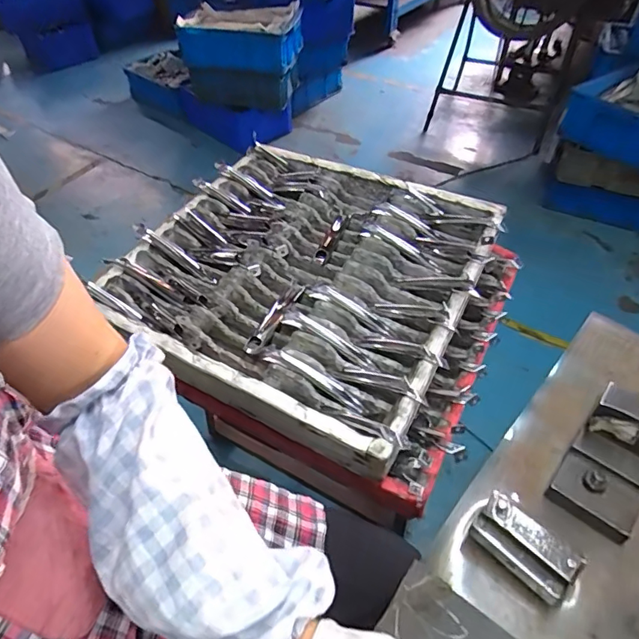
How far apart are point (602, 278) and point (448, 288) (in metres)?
1.132

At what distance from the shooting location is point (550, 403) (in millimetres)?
488

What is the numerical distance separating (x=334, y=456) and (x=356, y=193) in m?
0.558

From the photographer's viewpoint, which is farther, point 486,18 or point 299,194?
point 486,18

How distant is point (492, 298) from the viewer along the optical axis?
85.7cm

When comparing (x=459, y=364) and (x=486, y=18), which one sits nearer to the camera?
(x=459, y=364)

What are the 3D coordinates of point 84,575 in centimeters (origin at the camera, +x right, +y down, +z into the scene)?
(-18.2, 19.7, 37.7)

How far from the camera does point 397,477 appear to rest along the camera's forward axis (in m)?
0.678

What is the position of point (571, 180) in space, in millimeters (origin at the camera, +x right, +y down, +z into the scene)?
(918, -511, 1744)

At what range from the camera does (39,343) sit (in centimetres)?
32.2

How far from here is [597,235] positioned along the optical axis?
1.783 metres

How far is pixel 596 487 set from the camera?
40.8 cm

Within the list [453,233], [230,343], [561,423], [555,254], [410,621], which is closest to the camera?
[410,621]

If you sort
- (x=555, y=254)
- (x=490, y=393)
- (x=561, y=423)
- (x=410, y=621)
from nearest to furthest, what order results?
1. (x=410, y=621)
2. (x=561, y=423)
3. (x=490, y=393)
4. (x=555, y=254)

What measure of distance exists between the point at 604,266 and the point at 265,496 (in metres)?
1.549

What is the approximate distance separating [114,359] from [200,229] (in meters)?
0.551

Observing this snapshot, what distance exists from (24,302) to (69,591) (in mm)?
228

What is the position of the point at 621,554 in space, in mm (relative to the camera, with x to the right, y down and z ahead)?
(237, 184, 398)

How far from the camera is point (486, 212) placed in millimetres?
872

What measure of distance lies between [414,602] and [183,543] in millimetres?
188

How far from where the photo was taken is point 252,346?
2.373 ft

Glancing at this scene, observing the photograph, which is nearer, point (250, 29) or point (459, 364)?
point (459, 364)

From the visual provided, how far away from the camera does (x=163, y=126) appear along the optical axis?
2.301 m
